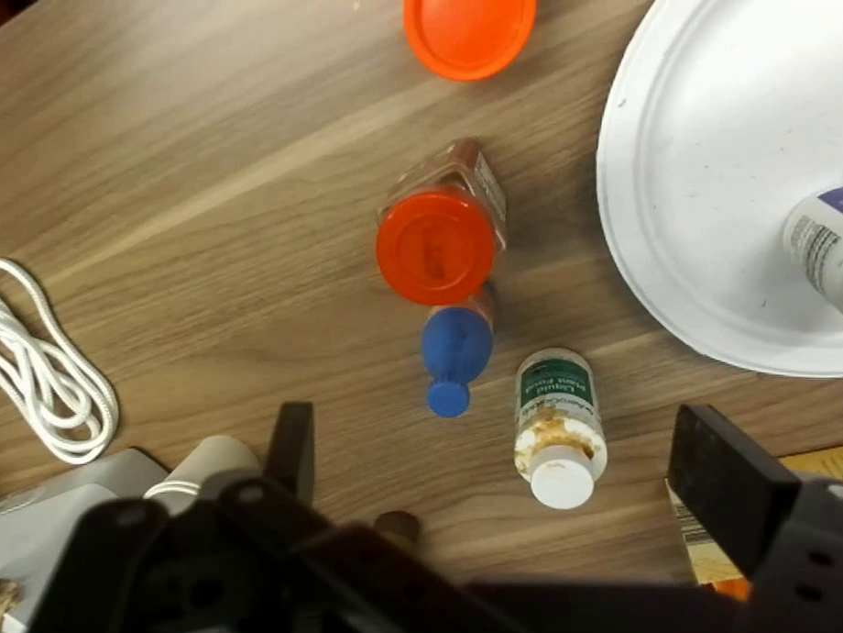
For the red-lidded spice jar versus the blue bottle at (x=457, y=343), closer to the camera is the red-lidded spice jar.
For the green-label bottle at (x=559, y=413) versus the orange-lidded tub, closer to the camera is the orange-lidded tub.
The span of the green-label bottle at (x=559, y=413) from edge to edge is 39 mm.
The direct distance between the blue bottle at (x=457, y=343) and the orange-lidded tub at (x=472, y=33) works out to 126 mm.
